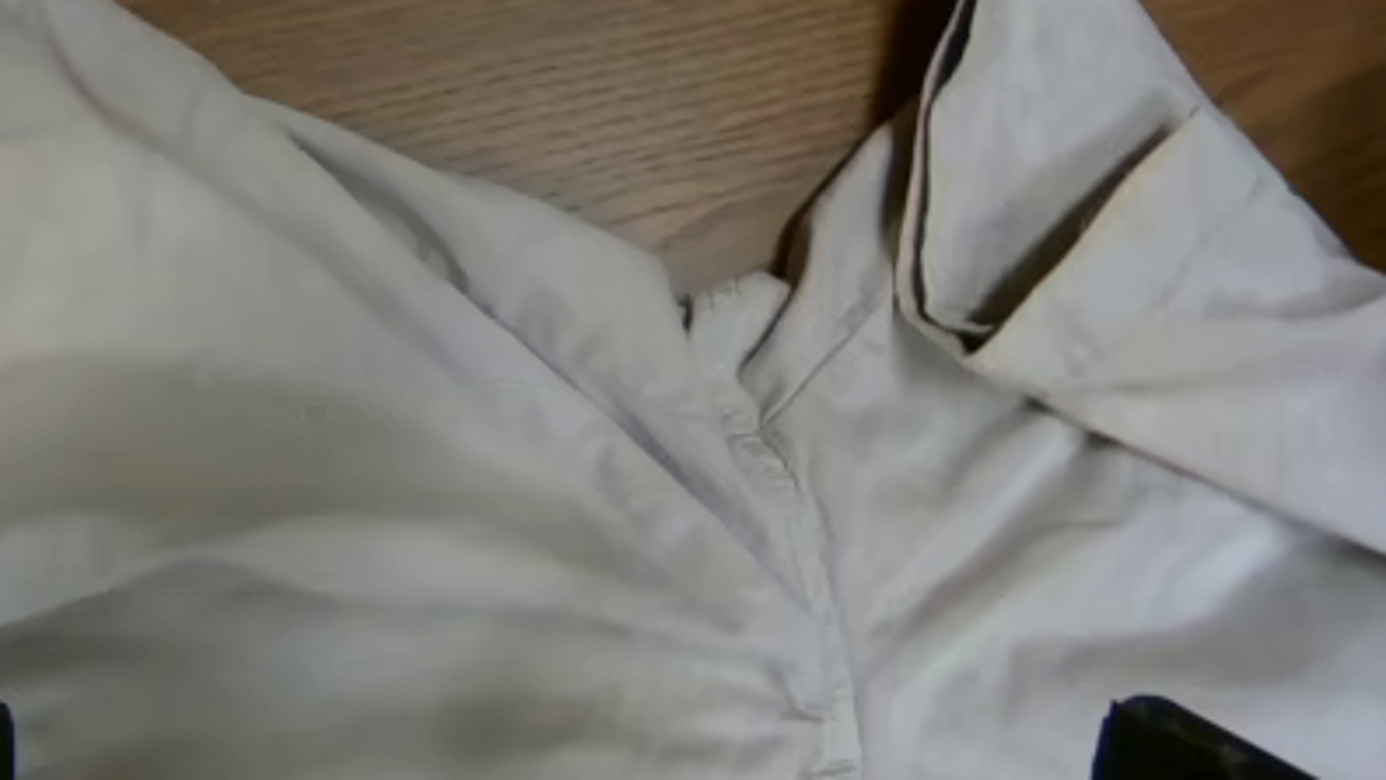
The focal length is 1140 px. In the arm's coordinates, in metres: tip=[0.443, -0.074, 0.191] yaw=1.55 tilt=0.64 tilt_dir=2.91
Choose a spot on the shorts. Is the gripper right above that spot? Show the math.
Shorts: pixel (488, 508)
Going straight down, the gripper lands at: (440, 595)
Offset right in the image ≈ 0.012 m
Offset up in the image ≈ 0.022 m
Image right, in the arm's axes = (cos(yaw), sin(yaw)) = (cos(1.55), sin(1.55)) = (0.021, 1.000)
Image up, in the arm's axes = (-sin(yaw), cos(yaw)) = (-1.000, 0.021)
Move = offset right * image right + offset up * image up = 0.012 * (0.021, 1.000) + 0.022 * (-1.000, 0.021) = (-0.022, 0.012) m
Target = tip + move = (0.443, -0.074) + (-0.022, 0.012) = (0.421, -0.062) m
Length of the move = sqrt((-0.022)^2 + 0.012^2) = 0.025 m
Lined up (within 0.02 m)? 0.025 >= 0.02, so no
